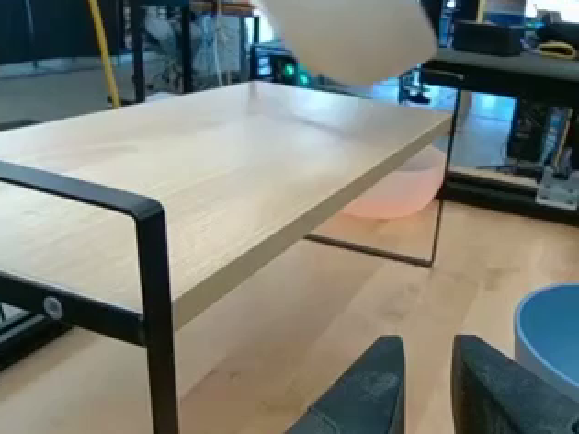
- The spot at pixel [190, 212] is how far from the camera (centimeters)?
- 28.1cm.
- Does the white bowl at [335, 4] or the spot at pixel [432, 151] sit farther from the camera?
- The spot at pixel [432, 151].
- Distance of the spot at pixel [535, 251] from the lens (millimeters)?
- 623mm.
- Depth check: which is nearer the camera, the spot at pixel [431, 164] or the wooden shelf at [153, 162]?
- The wooden shelf at [153, 162].
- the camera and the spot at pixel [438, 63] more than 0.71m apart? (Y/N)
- Y.
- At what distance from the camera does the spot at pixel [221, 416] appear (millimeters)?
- 373mm.
